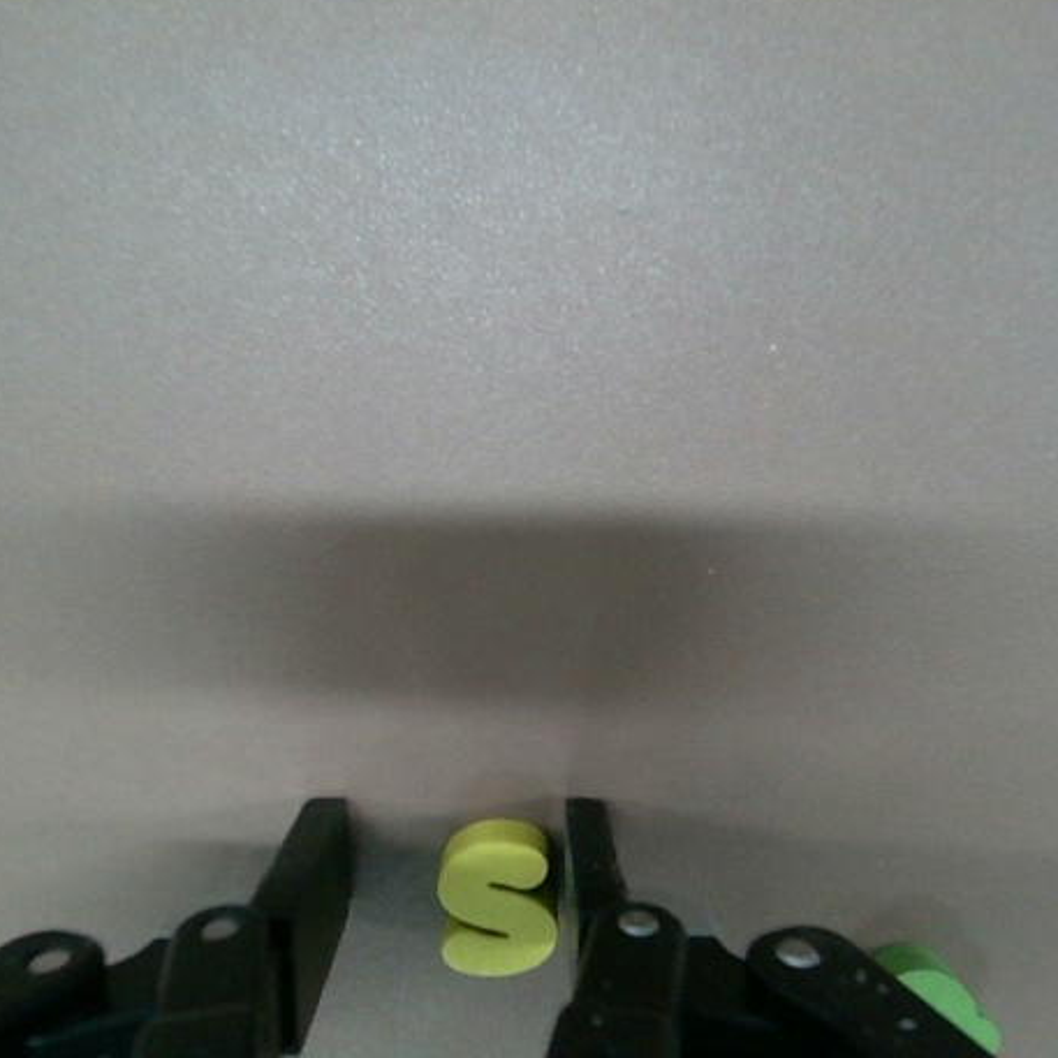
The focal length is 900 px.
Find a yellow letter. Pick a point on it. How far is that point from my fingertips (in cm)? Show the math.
Where the fingertips would meet: at (455, 851), depth: about 16.4 cm
Yellow letter: at (496, 897), depth: about 14.9 cm
Forward = object depth - fingertip depth = 14.9 - 16.4 = -1.5 cm
Right of the fingertips: about 0.8 cm
Down from the fingertips: about 0.2 cm
Distance = sqrt(forward^2 + right^2 + down^2) = sqrt((-1.5)^2 + 0.8^2 + 0.2^2) = 1.7 cm
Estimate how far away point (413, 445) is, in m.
0.145
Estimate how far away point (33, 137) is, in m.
0.139
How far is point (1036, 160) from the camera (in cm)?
14.1
